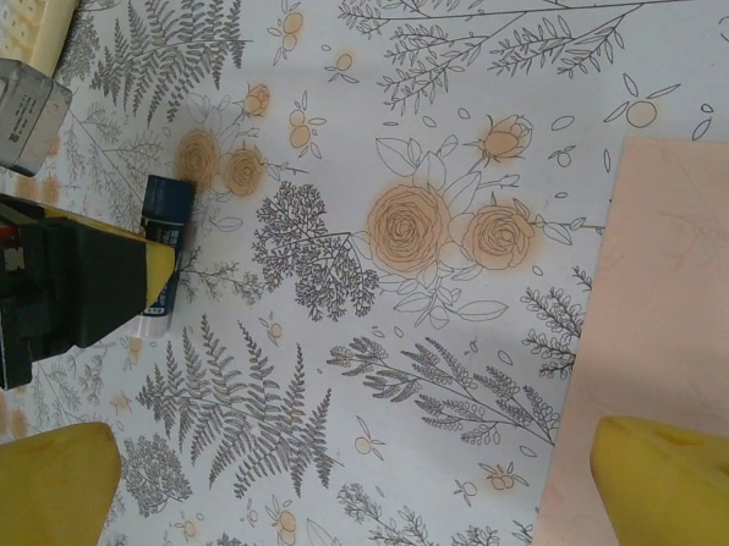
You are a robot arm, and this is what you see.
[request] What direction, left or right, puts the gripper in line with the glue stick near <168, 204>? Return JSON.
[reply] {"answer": "left"}
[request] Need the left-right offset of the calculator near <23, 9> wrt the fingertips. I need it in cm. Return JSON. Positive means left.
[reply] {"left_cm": 24.6}
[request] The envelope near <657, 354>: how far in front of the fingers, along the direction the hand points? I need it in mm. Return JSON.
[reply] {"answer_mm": 63}
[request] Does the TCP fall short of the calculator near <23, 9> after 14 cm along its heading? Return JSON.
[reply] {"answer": true}
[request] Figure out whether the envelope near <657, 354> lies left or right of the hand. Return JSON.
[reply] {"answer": "right"}
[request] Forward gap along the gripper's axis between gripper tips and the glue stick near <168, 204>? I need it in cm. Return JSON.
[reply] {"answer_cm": 19.2}
